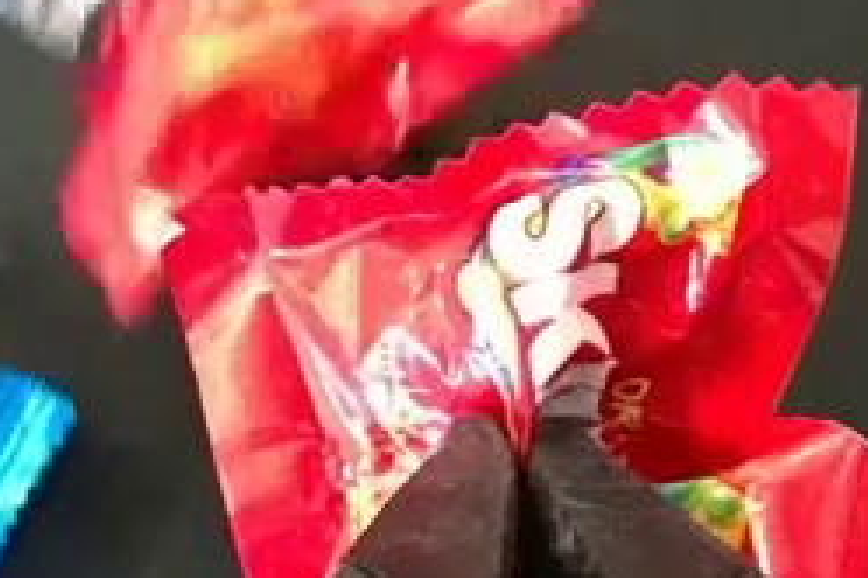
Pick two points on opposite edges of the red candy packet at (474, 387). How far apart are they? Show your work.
Actual span ≈ 5.7 cm
Endpoints: (207, 419), (798, 349)
Span in pixels = √((798 − 207)² + (419 − 349)²) = 595 px
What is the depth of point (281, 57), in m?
0.140
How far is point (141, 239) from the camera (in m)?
0.142
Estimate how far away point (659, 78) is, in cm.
18.2
